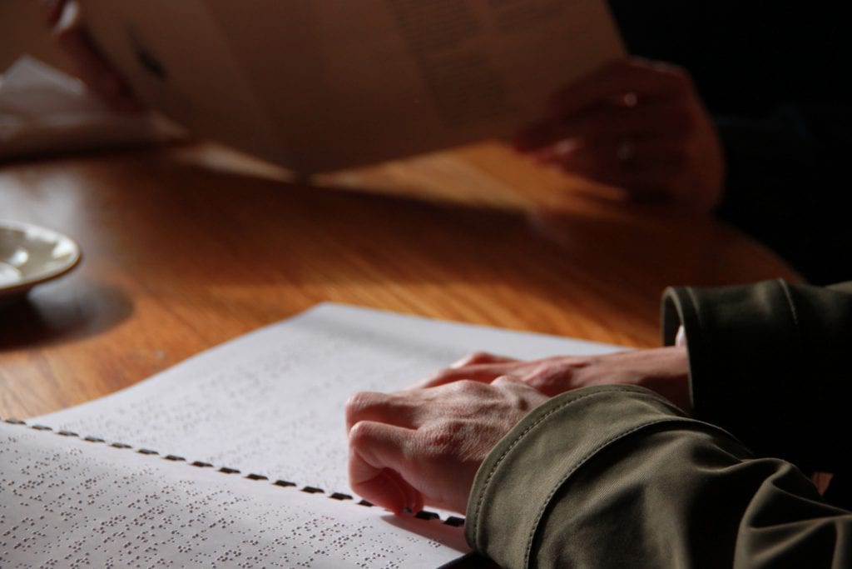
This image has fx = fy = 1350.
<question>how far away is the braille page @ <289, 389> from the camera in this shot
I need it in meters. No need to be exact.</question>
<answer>0.82</answer>
